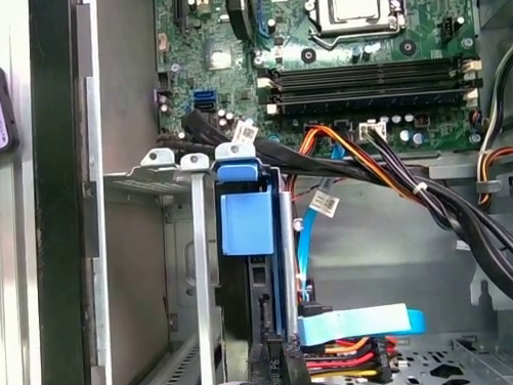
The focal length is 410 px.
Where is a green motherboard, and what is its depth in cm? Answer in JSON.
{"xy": [202, 56], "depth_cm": 32.0}
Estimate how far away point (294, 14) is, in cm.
31.6
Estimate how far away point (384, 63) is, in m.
0.302
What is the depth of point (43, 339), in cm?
16.2
